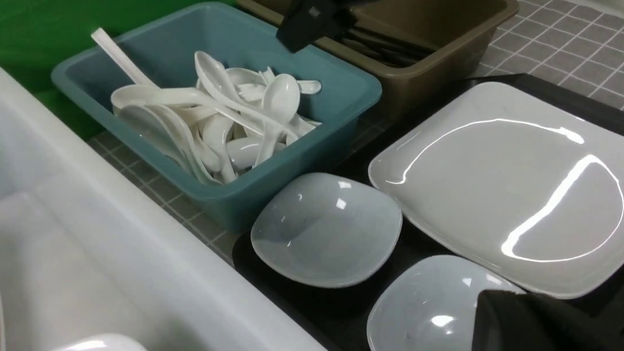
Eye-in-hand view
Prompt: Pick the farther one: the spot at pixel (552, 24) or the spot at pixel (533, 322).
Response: The spot at pixel (552, 24).

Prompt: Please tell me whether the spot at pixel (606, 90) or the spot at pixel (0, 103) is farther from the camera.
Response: The spot at pixel (606, 90).

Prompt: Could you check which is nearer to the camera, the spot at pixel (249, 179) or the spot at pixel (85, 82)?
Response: The spot at pixel (249, 179).

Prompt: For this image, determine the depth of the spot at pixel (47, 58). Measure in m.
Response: 0.585 m.

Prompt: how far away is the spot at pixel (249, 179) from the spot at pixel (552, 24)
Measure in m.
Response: 0.529 m.

